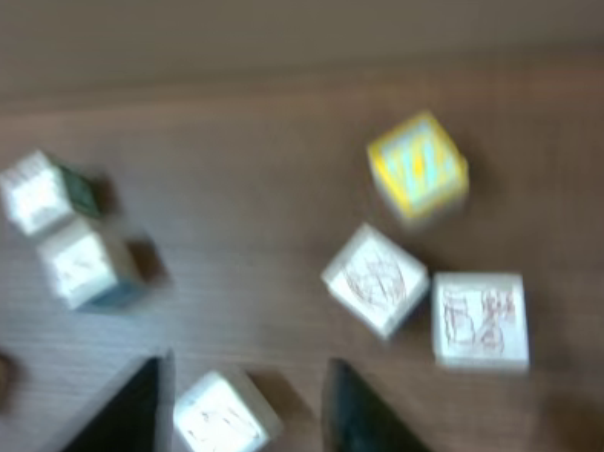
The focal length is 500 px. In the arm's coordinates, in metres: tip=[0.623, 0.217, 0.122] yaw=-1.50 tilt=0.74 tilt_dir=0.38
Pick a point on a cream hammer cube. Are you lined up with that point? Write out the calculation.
Cream hammer cube: at (377, 281)
Where the gripper would land if lowered straight down: (331, 356)
Error right in the image ≈ 0.023 m
Error up in the image ≈ 0.030 m
Image right, in the arm's axes = (cos(yaw), sin(yaw)) = (cos(-1.50), sin(-1.50)) = (0.071, -0.997)
Image up, in the arm's axes = (-sin(yaw), cos(yaw)) = (0.997, 0.071)
Move = error right × image right + error up × image up = 0.023 × (0.071, -0.997) + 0.030 × (0.997, 0.071) = (0.032, -0.021) m
New position = tip + move = (0.623, 0.217) + (0.032, -0.021) = (0.655, 0.196) m
Length of the move = √(0.032² + (-0.021)²) = 0.038 m
Lined up (within 0.02 m)? 0.038 ≥ 0.02, so no
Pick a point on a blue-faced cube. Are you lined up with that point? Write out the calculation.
Blue-faced cube: at (46, 193)
Where the gripper would land if lowered straight down: (331, 356)
Error right in the image ≈ -0.140 m
Error up in the image ≈ 0.079 m
Image right, in the arm's axes = (cos(yaw), sin(yaw)) = (cos(-1.50), sin(-1.50)) = (0.071, -0.997)
Image up, in the arm's axes = (-sin(yaw), cos(yaw)) = (0.997, 0.071)
Move = error right × image right + error up × image up = -0.140 × (0.071, -0.997) + 0.079 × (0.997, 0.071) = (0.069, 0.145) m
New position = tip + move = (0.623, 0.217) + (0.069, 0.145) = (0.692, 0.362) m
Length of the move = √(0.069² + 0.145²) = 0.161 m
Lined up (within 0.02 m)? 0.161 ≥ 0.02, so no
